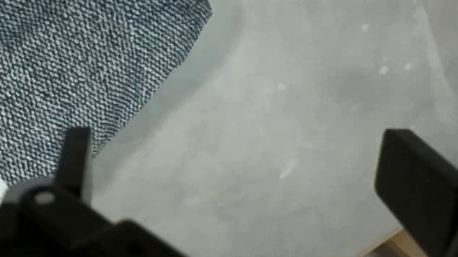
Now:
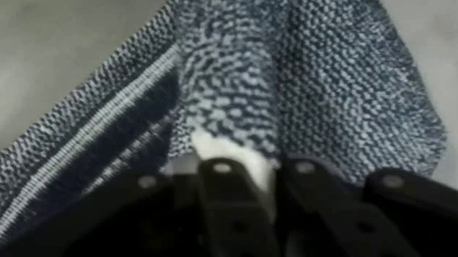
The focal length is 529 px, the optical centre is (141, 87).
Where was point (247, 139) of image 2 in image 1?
moved
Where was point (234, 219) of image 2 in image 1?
on the gripper
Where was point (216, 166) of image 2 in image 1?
on the gripper
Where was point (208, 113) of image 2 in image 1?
moved
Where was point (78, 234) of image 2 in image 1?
on the gripper
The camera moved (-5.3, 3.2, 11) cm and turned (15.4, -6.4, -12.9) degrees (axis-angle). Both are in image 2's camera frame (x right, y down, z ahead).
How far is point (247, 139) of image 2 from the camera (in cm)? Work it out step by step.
Same point in image 1: it moved, so can't triangulate
Depth by eye ≈ 14.3 cm
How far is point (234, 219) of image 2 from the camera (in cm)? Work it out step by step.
Same point in image 1: it moves with the camera, so can't triangulate
Depth by eye ≈ 9.9 cm
